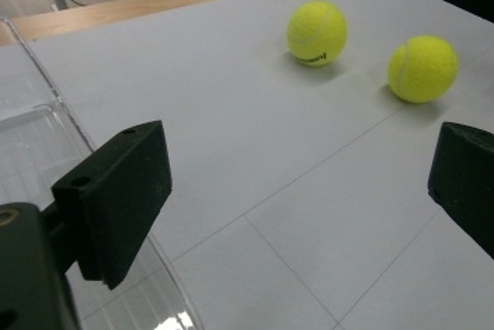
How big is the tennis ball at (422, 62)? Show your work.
True span ~ 6.5 cm
Edge pixels: (422, 35), (422, 103)
Span in the image = 103 - 35 = 68 px
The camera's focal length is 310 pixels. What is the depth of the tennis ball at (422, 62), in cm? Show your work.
Depth = focal length * true span / span in the image = 310 * 6.5 / 68 = 29.6 cm
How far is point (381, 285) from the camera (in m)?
0.197
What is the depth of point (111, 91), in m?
0.280
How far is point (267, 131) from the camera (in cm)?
27.4
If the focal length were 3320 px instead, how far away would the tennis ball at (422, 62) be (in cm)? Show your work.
Depth = focal length * true span / span in the image = 3320 * 6.5 / 68 = 317.4 cm
